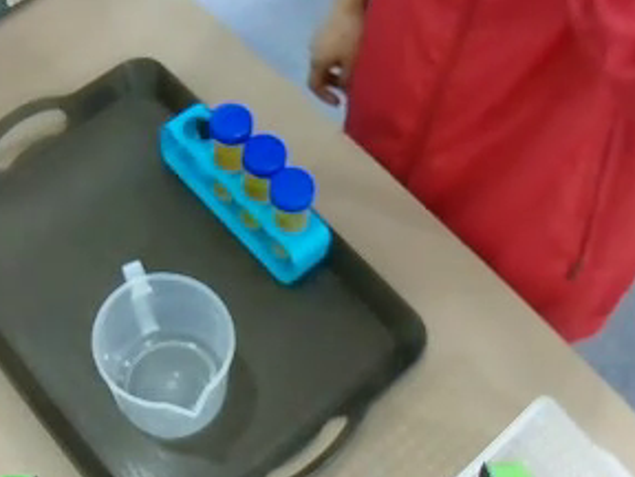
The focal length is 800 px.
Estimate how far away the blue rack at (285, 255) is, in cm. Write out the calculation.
Actual span ≈ 17.3 cm
Edge pixels: (175, 119), (313, 264)
Span in the image = √((313 − 175)² + (264 − 119)²) = 200 px
Depth = focal length × actual span ÷ span in the image = 800 × 17.3 ÷ 200 = 69.2 cm
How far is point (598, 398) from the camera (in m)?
0.64
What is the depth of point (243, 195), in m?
0.65
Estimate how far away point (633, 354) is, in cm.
162.7
